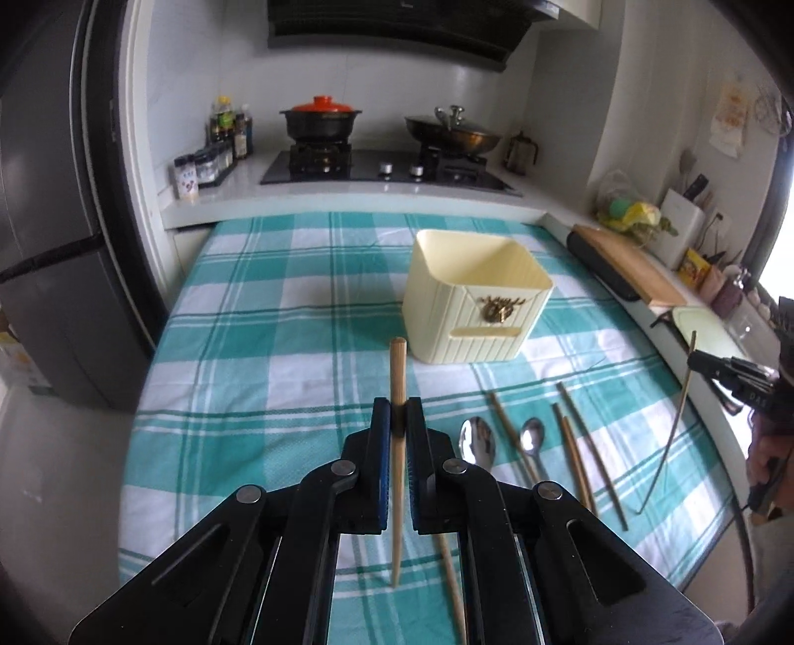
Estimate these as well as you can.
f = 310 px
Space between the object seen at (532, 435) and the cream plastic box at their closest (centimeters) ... 10.1 centimeters
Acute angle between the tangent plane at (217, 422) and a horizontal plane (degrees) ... 0°
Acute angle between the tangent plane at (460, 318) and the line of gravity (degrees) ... 2°
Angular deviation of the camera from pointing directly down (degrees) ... 47°
